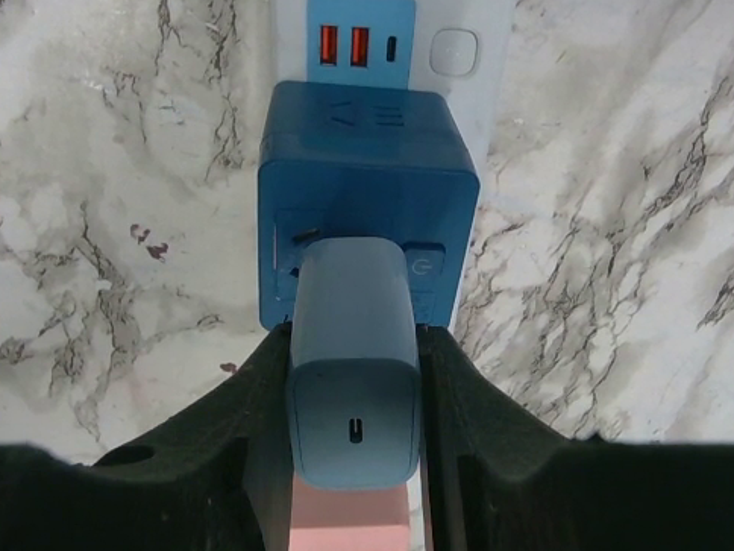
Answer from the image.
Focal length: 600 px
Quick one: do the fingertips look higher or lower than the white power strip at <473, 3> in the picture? Lower
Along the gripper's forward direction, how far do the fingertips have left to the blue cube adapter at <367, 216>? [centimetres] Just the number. 3.1
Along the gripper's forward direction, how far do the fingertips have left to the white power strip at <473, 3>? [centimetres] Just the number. 10.1
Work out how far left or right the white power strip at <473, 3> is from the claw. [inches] right 1.2
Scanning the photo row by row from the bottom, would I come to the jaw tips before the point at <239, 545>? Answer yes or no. No
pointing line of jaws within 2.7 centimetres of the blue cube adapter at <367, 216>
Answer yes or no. Yes
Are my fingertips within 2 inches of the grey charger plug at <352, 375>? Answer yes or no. Yes
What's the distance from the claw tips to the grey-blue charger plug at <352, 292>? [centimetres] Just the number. 2.0
